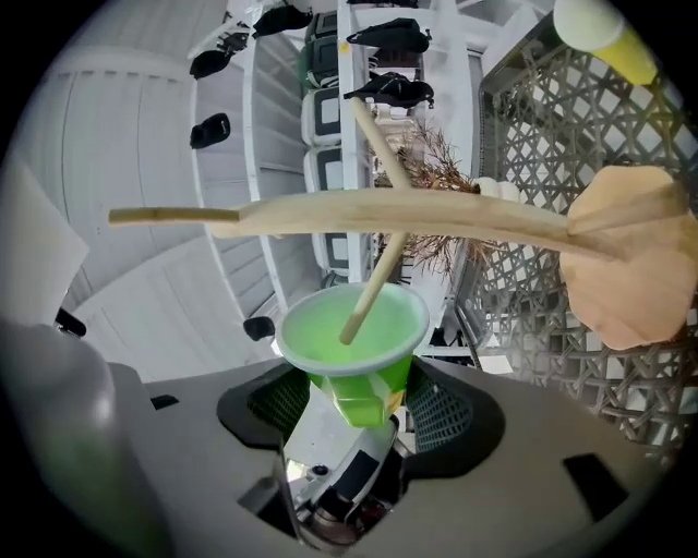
Query: Taking 42 mm as the threshold, is the peg near (378, 277) beyond it from the camera? True or false?
Result: true
Query: Taking 400 mm as the threshold, is pixel (326, 173) beyond it from the camera? True or false?
Result: true
Query: Taking 2100 mm as the threshold, is pixel (229, 290) beyond it from the camera? True or false?
Result: false
Query: Taking 3600 mm as the threshold, is pixel (212, 334) beyond it from the camera? True or false?
Result: false
Query: Taking 30 mm as the threshold, is pixel (283, 413) beyond it from the camera? True or false?
Result: true
